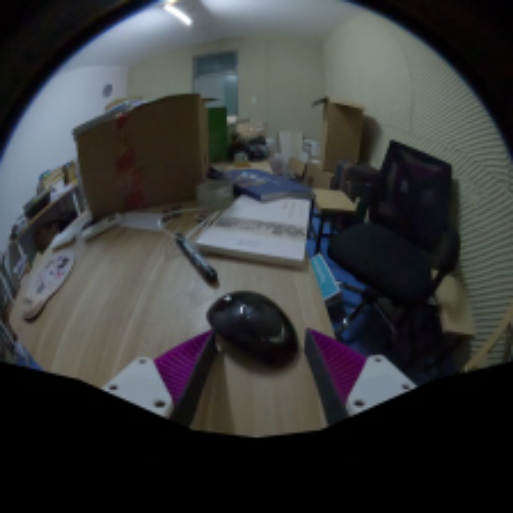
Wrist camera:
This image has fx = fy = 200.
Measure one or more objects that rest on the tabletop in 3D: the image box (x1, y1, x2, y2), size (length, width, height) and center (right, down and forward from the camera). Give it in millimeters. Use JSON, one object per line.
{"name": "black computer mouse", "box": [206, 291, 298, 366], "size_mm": [97, 57, 34], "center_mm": [-3, 74, 198]}

